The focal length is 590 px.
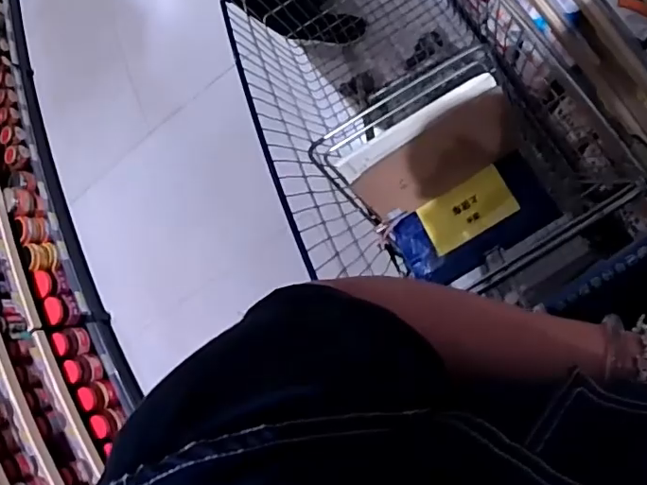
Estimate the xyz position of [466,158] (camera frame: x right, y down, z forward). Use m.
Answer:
(0.219, -0.129, 0.875)

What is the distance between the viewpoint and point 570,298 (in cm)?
58.9

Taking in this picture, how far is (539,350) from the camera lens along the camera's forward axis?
30.8 cm

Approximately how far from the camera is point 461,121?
800 mm

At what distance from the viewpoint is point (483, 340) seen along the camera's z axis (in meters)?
0.317

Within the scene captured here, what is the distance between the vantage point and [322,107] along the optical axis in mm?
1339

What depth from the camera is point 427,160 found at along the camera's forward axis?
0.846 meters

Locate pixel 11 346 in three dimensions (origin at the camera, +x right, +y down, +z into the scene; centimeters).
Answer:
(-96.9, 32.9, 158.0)

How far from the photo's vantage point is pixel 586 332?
309 millimetres

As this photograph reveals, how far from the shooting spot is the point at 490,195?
0.904 metres

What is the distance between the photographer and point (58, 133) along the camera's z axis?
84.07 inches

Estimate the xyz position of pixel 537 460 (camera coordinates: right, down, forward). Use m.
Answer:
(0.071, 0.079, 0.186)
